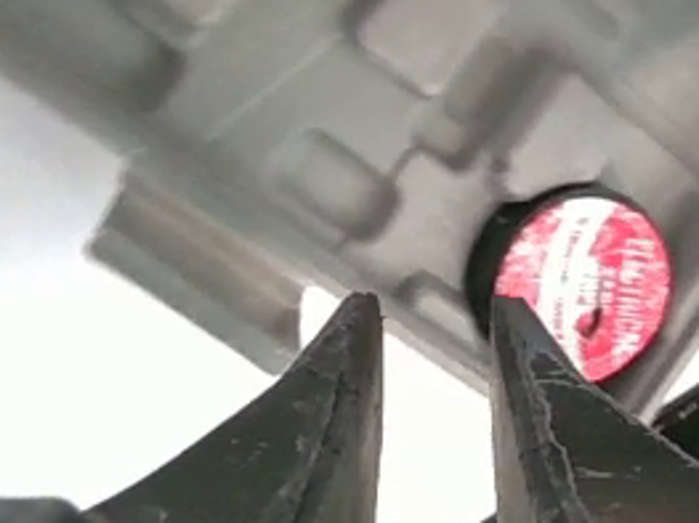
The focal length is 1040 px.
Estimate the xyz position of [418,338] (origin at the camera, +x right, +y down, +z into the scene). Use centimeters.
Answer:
(1.4, 1.5, 20.4)

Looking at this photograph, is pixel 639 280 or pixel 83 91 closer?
pixel 83 91

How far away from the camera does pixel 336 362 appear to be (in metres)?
0.12

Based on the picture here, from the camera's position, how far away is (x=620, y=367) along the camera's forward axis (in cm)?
22.2

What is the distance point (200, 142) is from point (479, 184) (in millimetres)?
58

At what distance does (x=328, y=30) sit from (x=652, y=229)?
0.08 meters

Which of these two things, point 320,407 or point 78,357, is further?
point 78,357

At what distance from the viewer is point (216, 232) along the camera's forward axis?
7.32 inches

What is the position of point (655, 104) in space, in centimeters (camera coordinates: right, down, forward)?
(6.8, -3.5, 22.3)

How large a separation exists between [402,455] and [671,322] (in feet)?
0.22

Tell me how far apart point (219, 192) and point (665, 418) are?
132 millimetres

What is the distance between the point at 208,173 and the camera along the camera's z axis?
0.618 feet

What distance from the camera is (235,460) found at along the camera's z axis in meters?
0.09

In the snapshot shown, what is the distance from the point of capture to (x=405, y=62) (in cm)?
19.4

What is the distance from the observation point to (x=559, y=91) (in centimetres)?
20.6

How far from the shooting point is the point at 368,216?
0.681 feet

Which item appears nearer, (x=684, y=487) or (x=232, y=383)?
(x=684, y=487)

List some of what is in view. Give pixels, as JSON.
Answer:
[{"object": "black ring", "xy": [583, 280]}]
